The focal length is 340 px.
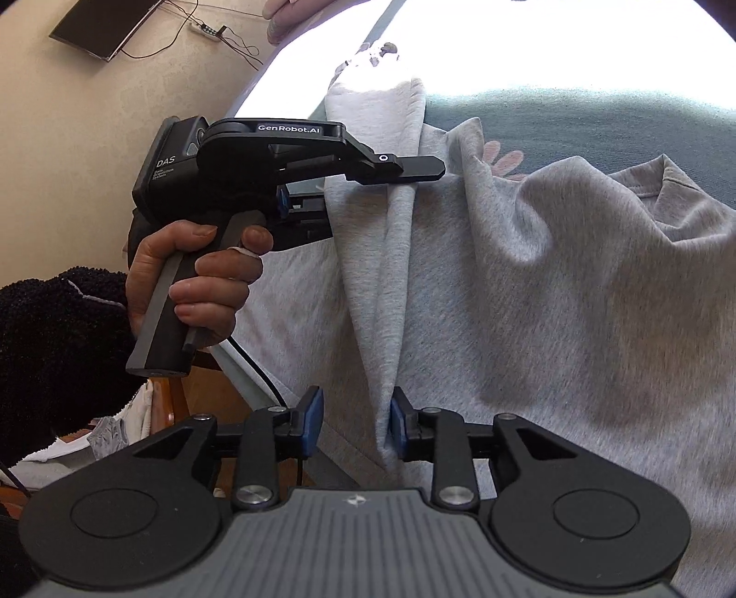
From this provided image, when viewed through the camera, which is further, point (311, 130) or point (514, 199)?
point (514, 199)

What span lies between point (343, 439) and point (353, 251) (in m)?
0.15

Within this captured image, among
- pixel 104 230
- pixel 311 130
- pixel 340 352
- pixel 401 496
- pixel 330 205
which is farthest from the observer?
pixel 104 230

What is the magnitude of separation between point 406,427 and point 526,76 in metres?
0.31

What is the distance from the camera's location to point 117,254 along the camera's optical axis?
55.94 inches

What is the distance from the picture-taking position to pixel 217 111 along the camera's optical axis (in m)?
1.44

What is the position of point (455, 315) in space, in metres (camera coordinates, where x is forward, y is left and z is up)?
(0.205, -0.059, 0.001)

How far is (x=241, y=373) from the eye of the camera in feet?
1.26

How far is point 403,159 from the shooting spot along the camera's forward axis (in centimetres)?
20.2

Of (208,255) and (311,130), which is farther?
(208,255)

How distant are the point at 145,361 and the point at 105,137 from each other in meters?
1.72

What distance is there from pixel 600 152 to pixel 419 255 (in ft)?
0.50

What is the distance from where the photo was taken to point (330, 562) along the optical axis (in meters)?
0.04

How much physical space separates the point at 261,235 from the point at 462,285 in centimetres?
12.7

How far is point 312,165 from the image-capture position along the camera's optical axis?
0.591 feet

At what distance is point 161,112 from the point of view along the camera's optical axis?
4.195ft

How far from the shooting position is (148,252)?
191 millimetres

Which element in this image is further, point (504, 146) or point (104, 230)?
point (104, 230)

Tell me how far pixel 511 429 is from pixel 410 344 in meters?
0.14

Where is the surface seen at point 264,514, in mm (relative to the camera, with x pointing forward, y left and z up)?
(51, 16, -34)

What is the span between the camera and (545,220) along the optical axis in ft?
0.57

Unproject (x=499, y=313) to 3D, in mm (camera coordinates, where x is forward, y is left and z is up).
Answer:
(185, -80, 2)

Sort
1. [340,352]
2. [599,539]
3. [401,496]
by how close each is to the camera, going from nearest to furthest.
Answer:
[599,539]
[401,496]
[340,352]
